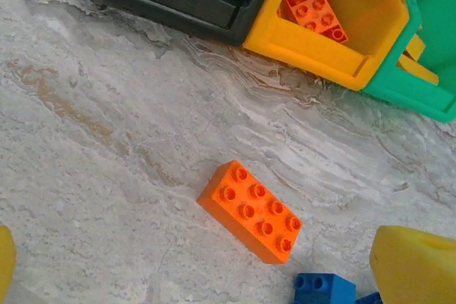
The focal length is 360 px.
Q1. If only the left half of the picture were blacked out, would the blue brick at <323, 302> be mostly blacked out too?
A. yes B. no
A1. B.

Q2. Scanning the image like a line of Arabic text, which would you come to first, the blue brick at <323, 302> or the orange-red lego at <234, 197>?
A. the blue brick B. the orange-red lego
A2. A.

